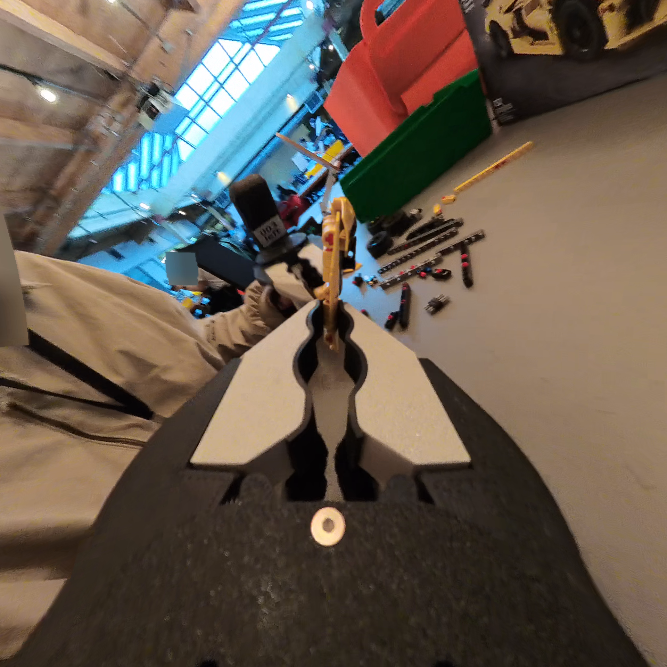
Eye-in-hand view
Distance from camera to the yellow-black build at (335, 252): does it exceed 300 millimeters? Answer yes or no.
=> no
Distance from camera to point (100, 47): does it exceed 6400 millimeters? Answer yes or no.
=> no
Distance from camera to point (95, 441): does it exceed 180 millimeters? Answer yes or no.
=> yes
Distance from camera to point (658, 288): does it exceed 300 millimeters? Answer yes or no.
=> no
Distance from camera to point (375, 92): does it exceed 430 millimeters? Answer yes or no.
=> yes
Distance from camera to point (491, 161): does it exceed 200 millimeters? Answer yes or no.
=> yes
